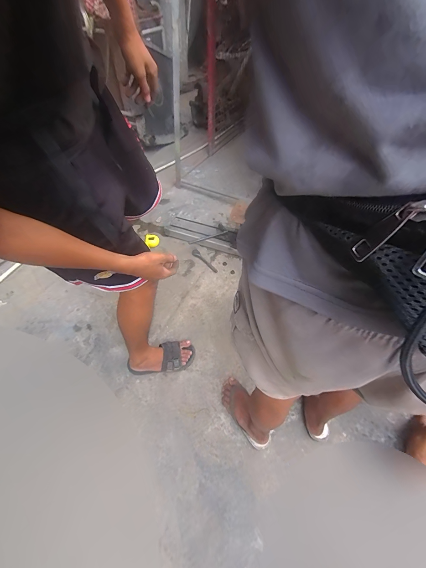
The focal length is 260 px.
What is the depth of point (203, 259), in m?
1.458
